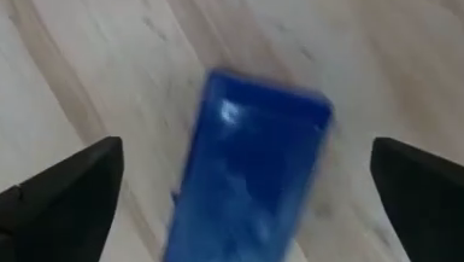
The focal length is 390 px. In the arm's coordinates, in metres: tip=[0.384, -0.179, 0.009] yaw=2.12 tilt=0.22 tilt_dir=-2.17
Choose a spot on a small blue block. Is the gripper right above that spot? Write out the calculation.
Small blue block: pixel (246, 181)
Where the gripper would land: (246, 150)
Error right in the picture ≈ 0.000 m
Error up in the picture ≈ -0.009 m
Picture right, in the arm's axes = (cos(yaw), sin(yaw)) = (cos(2.12), sin(2.12)) = (-0.522, 0.853)
Picture up, in the arm's axes = (-sin(yaw), cos(yaw)) = (-0.853, -0.522)
Move = error right · picture right + error up · picture up = 0.000 · (-0.522, 0.853) + (-0.009) · (-0.853, -0.522) = (0.008, 0.005) m
Goal = tip + move = (0.384, -0.179) + (0.008, 0.005) = (0.392, -0.174) m
Length of the move = √(0.008² + 0.005²) = 0.009 m
Lined up (within 0.02 m)? 0.009 < 0.02, so yes
